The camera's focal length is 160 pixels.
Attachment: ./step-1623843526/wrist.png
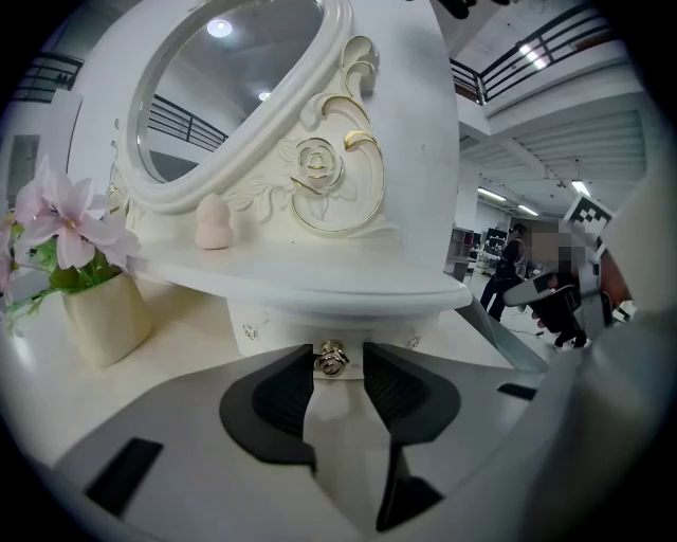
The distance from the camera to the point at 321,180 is 16.2 centimetres.
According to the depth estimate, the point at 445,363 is 6.2 centimetres from the camera.
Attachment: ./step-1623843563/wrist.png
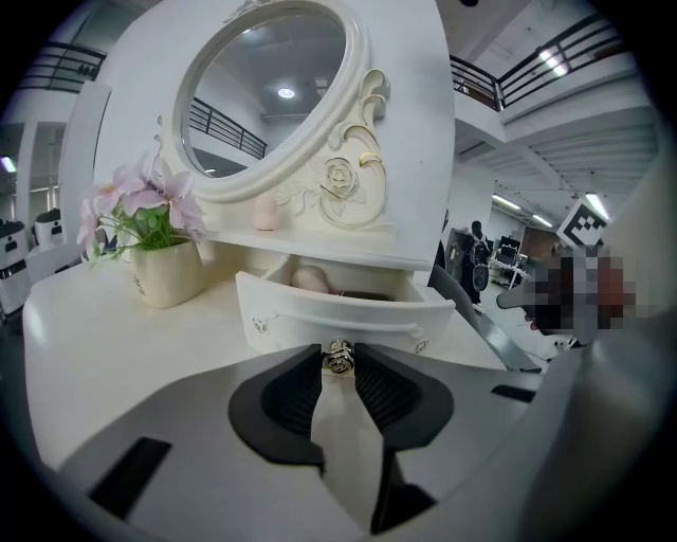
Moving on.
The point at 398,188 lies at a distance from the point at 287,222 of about 22.6 centimetres.
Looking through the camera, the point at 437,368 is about 6.2 centimetres away.
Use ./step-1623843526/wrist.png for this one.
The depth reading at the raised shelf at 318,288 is 8.3 centimetres.
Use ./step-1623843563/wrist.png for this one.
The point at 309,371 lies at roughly 8.3 centimetres from the camera.
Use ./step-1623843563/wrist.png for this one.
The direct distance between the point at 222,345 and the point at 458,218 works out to 409.3 centimetres.
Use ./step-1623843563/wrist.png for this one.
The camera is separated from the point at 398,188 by 28.6 centimetres.
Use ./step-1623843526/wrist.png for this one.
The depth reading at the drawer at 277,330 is 10.4 centimetres.
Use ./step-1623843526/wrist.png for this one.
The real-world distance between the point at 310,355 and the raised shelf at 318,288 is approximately 4.4 centimetres.
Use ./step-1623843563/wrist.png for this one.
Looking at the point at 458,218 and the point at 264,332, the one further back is the point at 458,218.
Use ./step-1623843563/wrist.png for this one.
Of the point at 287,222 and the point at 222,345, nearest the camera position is the point at 222,345.
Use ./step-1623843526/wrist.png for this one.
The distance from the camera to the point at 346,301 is 8.3 centimetres.
